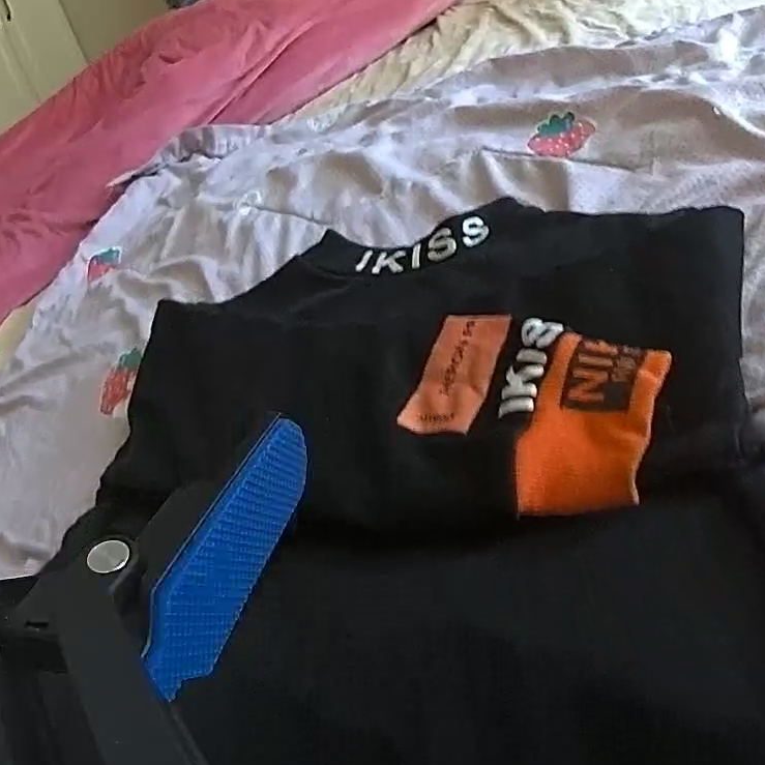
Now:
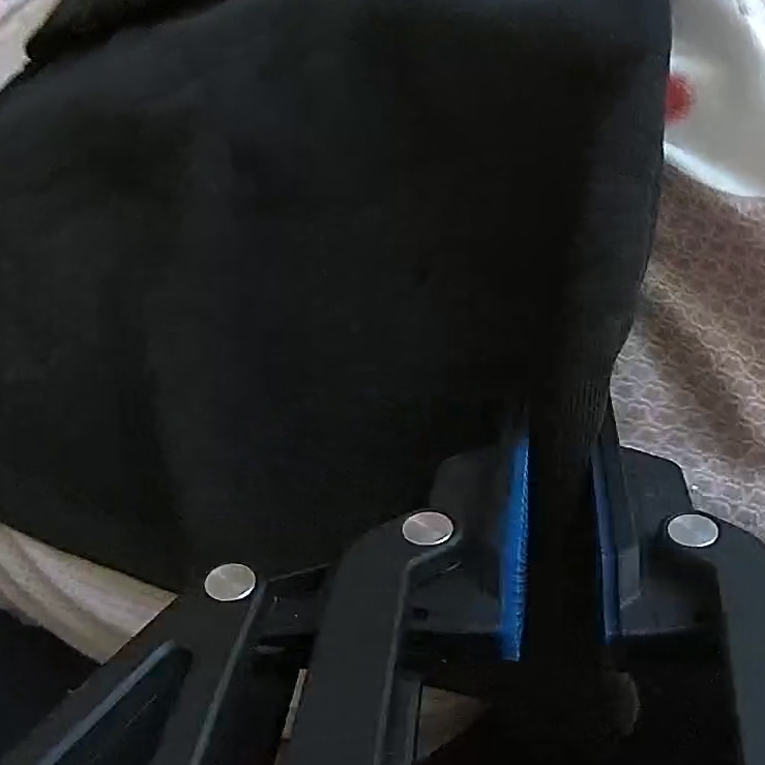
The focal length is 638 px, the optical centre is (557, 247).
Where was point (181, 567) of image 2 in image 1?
out of view
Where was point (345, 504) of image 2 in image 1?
out of view
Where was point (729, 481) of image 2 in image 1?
out of view
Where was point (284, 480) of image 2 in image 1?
out of view
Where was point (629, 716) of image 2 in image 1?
out of view
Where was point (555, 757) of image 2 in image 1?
out of view
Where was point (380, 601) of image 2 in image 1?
on the gripper
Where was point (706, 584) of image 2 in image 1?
on the gripper
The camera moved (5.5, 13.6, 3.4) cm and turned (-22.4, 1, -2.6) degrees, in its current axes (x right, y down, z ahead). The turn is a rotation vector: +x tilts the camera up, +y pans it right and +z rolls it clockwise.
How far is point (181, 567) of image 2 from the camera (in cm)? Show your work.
In image 1: out of view, so can't triangulate
Depth ≈ 12.5 cm
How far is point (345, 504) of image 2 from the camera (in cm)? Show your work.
In image 1: out of view, so can't triangulate
Depth ≈ 12.1 cm
